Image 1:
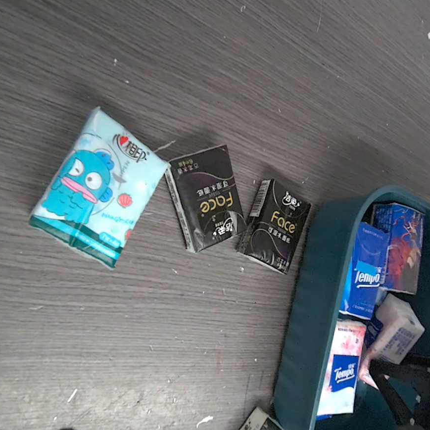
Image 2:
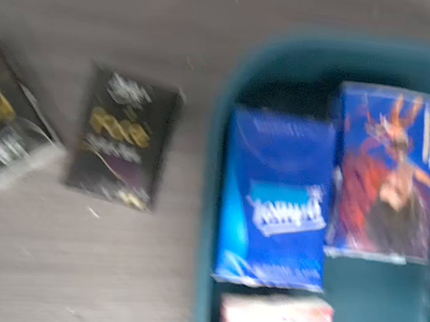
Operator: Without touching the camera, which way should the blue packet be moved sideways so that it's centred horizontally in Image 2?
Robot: Left.
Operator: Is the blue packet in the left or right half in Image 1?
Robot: Left.
